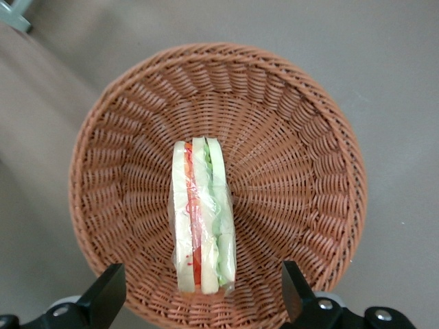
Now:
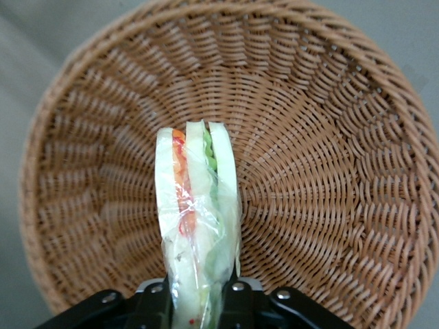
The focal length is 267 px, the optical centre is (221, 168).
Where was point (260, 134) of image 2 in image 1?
[241, 143]
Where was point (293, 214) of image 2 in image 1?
[265, 202]
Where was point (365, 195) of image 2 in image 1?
[319, 188]
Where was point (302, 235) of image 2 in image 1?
[272, 218]
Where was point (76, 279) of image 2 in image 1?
[107, 247]
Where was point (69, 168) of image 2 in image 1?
[102, 166]
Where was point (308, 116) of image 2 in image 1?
[277, 130]
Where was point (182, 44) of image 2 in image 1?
[184, 78]
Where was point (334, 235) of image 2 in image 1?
[296, 218]
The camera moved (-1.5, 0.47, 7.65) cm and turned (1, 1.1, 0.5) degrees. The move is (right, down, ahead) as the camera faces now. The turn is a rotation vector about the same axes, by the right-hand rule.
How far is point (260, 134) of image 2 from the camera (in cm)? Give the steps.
In image 1: (241, 143)
Lens distortion: small
With the camera's turn undone = (241, 143) rotated by (-1, -1.1, -0.5) degrees = (236, 148)
Disparity in x = 236 - 260 = -24 px
Pixels from centre = 236 - 221 = 15 px
Depth = (focal length * move right - pixels from centre * move ahead) / disparity = (267 * (-1.5) - 15 * 7.65) / (-24) = (-400.5 - 114.75) / (-24) = -515.25 / (-24) = 21.5 cm
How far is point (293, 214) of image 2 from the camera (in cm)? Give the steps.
In image 1: (265, 202)
Lens distortion: small
With the camera's turn undone = (265, 202) rotated by (-1, -1.1, -0.5) degrees = (260, 206)
Disparity in x = 260 - 293 = -33 px
Pixels from centre = 260 - 221 = 39 px
Depth = (focal length * move right - pixels from centre * move ahead) / disparity = (267 * (-1.5) - 39 * 7.65) / (-33) = (-400.5 - 298.35) / (-33) = -698.85 / (-33) = 21.2 cm
